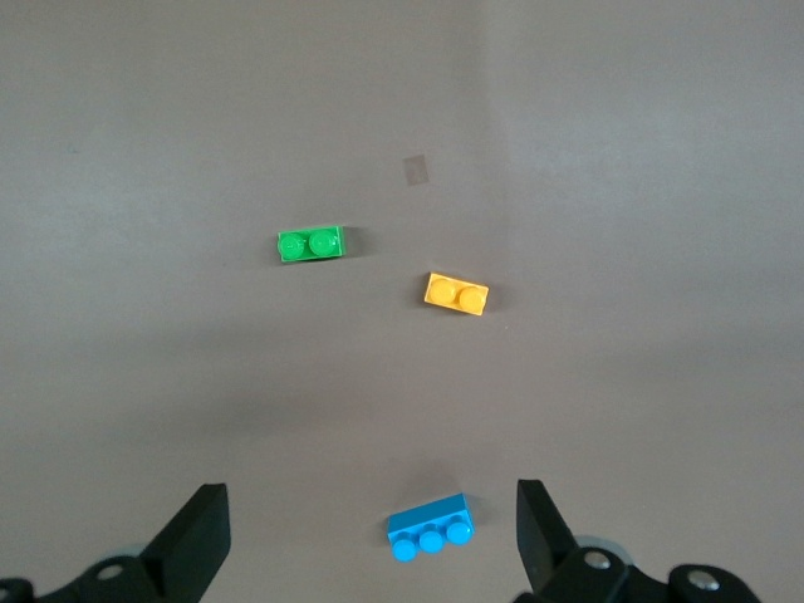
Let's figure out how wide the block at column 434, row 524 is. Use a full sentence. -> In reality, the block at column 434, row 524 is 0.054 meters wide.
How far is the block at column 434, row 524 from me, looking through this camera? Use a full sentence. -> The block at column 434, row 524 sits 0.536 meters from the camera.
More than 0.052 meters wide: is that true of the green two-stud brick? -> No
